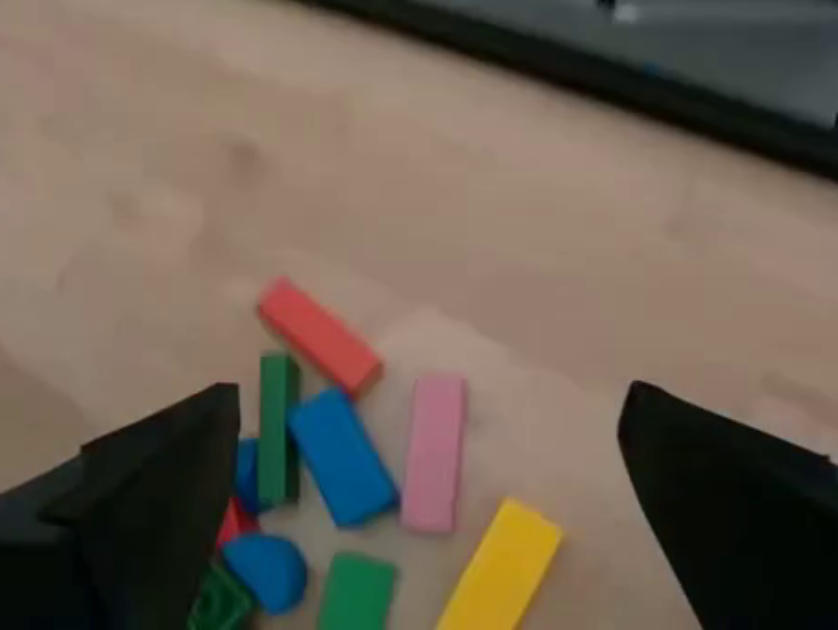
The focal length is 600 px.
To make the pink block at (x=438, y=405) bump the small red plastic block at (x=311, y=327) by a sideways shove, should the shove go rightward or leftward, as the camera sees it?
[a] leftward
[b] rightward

a

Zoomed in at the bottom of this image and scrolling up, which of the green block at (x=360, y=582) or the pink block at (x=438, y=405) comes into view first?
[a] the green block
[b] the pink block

a

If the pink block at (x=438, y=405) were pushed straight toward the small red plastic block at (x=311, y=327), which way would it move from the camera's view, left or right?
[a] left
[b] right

a

